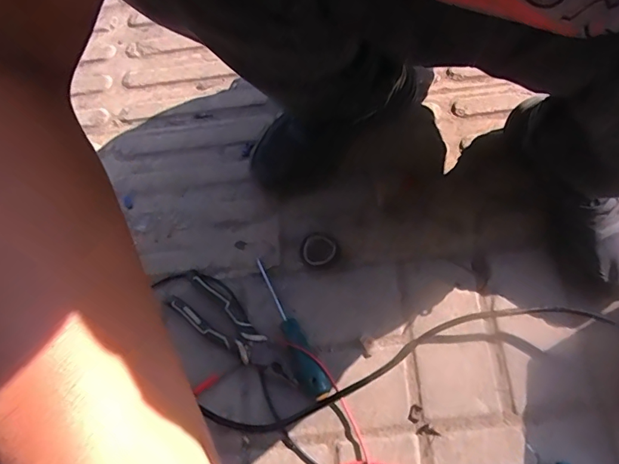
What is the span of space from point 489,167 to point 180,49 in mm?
507

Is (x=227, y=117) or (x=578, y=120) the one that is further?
(x=227, y=117)

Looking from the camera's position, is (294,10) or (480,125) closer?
(294,10)

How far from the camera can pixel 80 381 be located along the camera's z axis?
0.468 ft

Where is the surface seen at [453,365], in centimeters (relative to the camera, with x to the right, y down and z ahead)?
(16.9, 15.7, 52.0)

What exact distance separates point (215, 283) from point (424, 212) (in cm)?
28.5

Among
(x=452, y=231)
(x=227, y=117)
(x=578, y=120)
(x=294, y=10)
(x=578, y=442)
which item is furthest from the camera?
(x=227, y=117)

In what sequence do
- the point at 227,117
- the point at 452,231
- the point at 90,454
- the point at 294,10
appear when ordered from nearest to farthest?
the point at 90,454 → the point at 294,10 → the point at 452,231 → the point at 227,117

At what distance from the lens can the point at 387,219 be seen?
593 millimetres

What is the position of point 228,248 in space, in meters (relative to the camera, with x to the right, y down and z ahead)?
(-0.106, 0.022, 0.613)

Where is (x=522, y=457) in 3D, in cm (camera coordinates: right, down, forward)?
(23.0, 24.4, 47.5)

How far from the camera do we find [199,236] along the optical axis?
622mm

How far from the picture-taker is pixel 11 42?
192mm

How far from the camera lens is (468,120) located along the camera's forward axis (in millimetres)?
633

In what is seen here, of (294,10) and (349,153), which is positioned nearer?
(294,10)

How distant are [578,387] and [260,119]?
538 mm

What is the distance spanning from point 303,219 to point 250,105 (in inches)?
8.10

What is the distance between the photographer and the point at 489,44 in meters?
0.400

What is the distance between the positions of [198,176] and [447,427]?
0.461 m

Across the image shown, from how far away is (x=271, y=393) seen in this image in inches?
20.91

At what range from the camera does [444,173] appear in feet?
2.000

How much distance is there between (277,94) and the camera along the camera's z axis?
409 millimetres

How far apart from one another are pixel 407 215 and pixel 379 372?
0.203 meters
